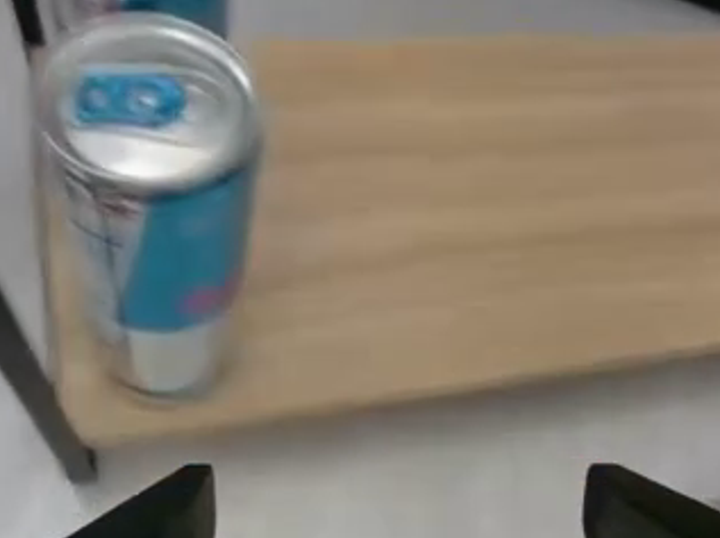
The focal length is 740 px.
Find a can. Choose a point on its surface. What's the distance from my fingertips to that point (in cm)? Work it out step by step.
Where the fingertips would meet: at (394, 493), depth ≈ 11.0 cm
Can: at (151, 123), depth ≈ 16.8 cm
Ahead = object depth - fingertip depth = 16.8 - 11.0 = 5.8 cm
Right of the fingertips ≈ -5.0 cm
Down from the fingertips ≈ -7.4 cm
Straight-line distance = √(ahead² + right² + down²) = √(5.8² + (-5.0)² + (-7.4)²) = 10.6 cm
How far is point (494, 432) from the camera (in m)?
0.35
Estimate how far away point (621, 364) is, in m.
0.32
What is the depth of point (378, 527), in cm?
32.3
